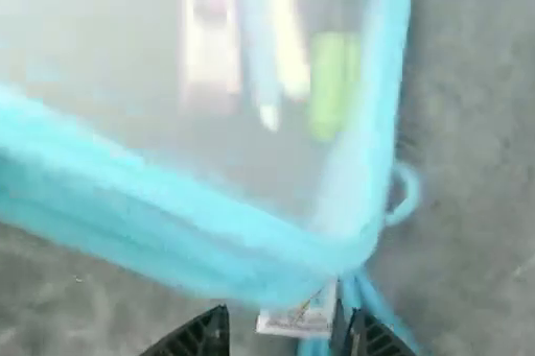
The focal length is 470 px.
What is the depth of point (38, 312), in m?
0.171
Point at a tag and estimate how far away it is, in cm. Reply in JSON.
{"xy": [309, 321], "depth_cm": 17.3}
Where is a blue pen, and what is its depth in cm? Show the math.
Location: (256, 13)
Edge pixels: (247, 65), (275, 62)
Apparent size = √((275 - 247)² + (65 - 62)²) = 28 px
True size ≈ 1.2 cm
Distance = focal length · true size / apparent size = 470 · 1.2 / 28 = 20.1 cm
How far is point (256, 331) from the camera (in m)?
0.178
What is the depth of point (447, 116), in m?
0.204
